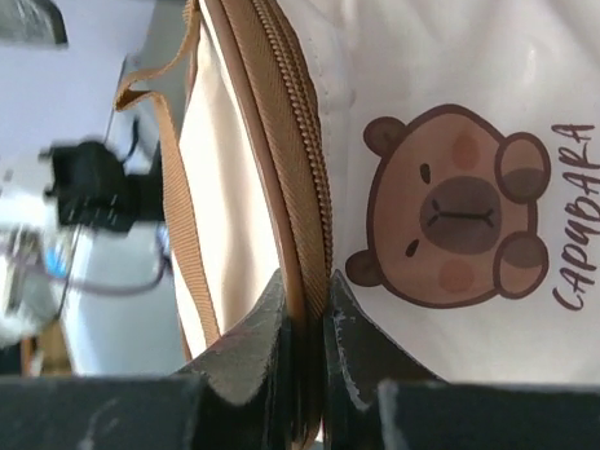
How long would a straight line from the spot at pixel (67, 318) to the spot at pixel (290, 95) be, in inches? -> About 42.9 inches, straight-line.
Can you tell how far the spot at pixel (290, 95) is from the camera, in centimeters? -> Roughly 11.6 centimeters.
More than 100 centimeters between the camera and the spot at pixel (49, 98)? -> no
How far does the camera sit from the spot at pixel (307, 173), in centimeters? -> The camera is 11.4 centimeters from the spot at pixel (307, 173).
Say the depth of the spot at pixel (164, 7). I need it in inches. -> 26.8 inches.
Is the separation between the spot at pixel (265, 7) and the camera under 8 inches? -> yes
